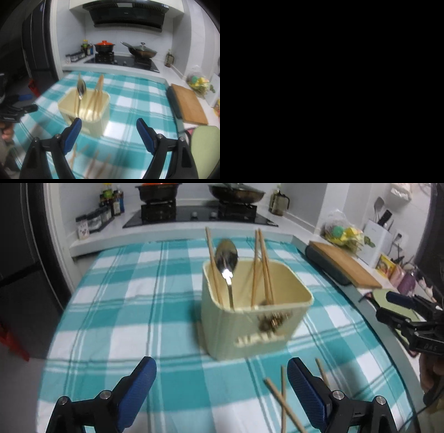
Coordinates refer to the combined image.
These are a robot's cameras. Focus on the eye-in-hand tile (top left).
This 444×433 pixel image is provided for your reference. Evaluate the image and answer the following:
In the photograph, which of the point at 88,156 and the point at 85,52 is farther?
the point at 85,52

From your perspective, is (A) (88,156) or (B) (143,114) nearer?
(A) (88,156)

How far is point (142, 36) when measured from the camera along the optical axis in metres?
0.832

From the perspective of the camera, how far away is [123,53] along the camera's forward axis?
3.475 ft

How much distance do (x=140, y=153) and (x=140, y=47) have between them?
2.781 ft

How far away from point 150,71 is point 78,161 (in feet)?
2.461

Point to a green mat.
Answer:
[206, 149]

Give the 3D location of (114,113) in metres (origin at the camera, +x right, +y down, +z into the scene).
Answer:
(0.025, 0.083, 0.373)

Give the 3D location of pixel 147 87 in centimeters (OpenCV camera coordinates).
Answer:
(26.8, -5.6, 54.2)

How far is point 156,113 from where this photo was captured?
1.177 feet

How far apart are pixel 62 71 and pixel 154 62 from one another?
1108 mm

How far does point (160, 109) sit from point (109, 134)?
0.959 ft

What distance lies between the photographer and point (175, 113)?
308 millimetres

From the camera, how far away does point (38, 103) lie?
0.407 meters

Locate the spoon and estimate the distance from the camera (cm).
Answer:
(81,86), 29.5 cm

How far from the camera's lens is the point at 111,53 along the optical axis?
2.937 feet

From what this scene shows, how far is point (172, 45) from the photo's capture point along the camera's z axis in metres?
0.720

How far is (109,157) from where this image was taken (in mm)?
223

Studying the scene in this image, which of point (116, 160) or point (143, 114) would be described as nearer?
point (116, 160)

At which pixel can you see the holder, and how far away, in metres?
(85, 106), 0.361 metres
